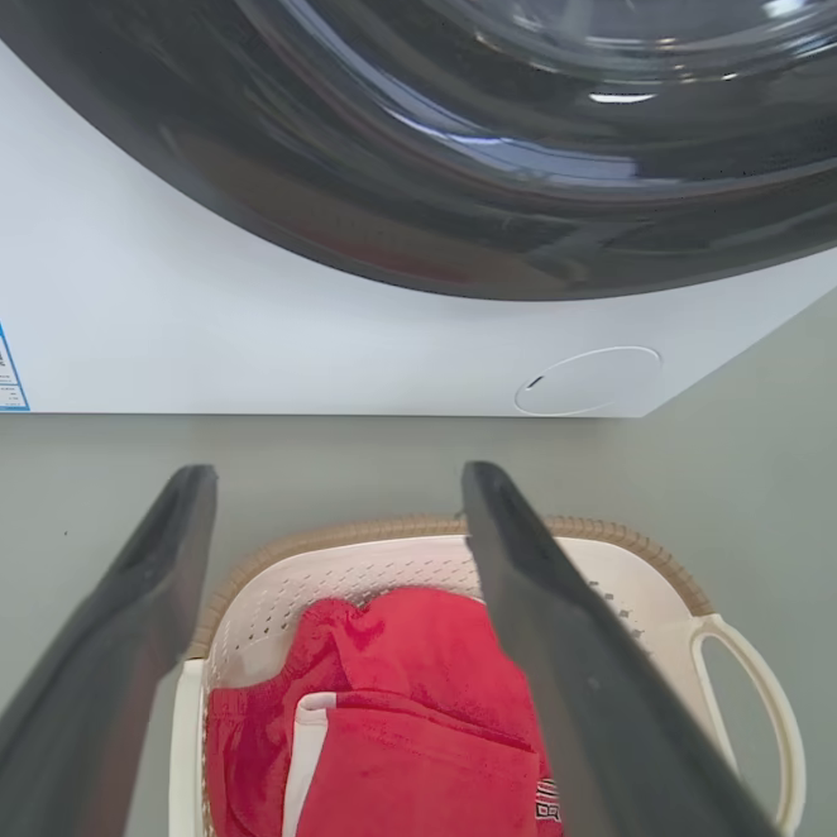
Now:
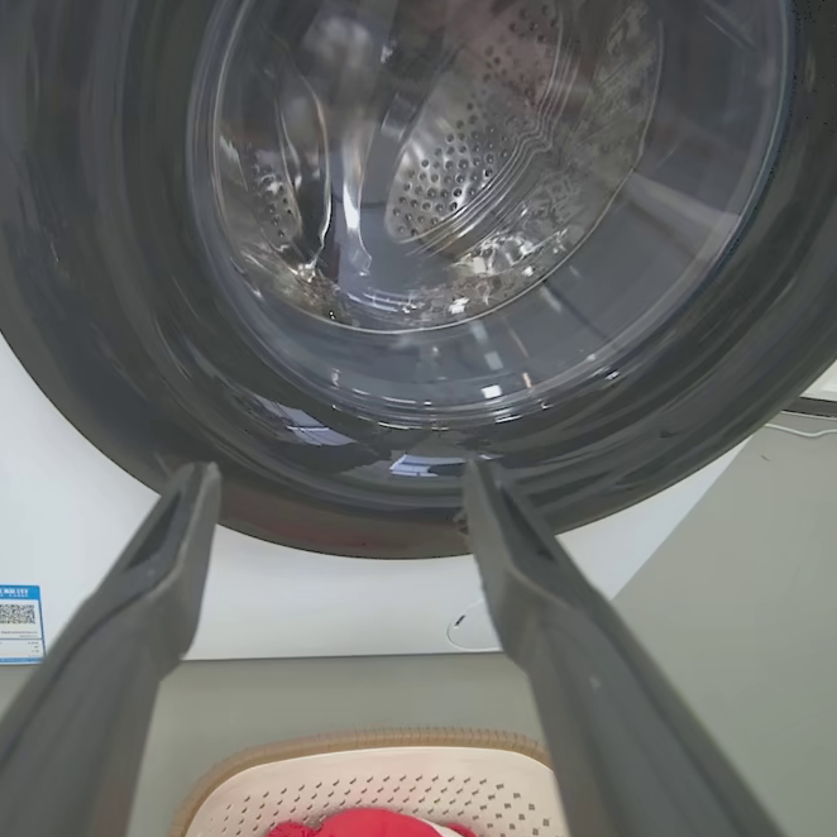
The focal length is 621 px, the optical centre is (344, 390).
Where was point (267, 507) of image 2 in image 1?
[318, 220]
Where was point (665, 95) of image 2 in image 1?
out of view
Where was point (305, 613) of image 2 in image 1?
[347, 365]
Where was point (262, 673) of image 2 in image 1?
[290, 426]
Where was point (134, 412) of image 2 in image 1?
[86, 19]
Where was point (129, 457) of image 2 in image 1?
[88, 114]
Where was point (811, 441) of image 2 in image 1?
out of view
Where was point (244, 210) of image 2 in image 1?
out of view
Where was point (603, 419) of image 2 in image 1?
out of view
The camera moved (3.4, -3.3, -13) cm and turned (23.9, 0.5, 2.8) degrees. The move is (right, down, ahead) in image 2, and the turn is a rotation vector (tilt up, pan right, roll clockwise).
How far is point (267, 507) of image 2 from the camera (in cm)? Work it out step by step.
Same point in image 1: (318, 220)
Lens distortion: small
Without the rotation = (318, 220) rotated by (-23.9, -0.5, -2.8) degrees = (311, 485)
Parallax in x = 311 - 267 = 44 px
Pixels from centre = 311 - 344 = -33 px
Depth = (focal length * move right - pixels from centre * move ahead) / parallax = (621 * 3.4 - (-33) * (-13)) / 44 = (2111.4 - 429) / 44 = 1682.4 / 44 = 38.2 cm
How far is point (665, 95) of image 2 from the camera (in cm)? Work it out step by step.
Same point in image 1: out of view, so can't triangulate
Estimated depth: about 32.6 cm
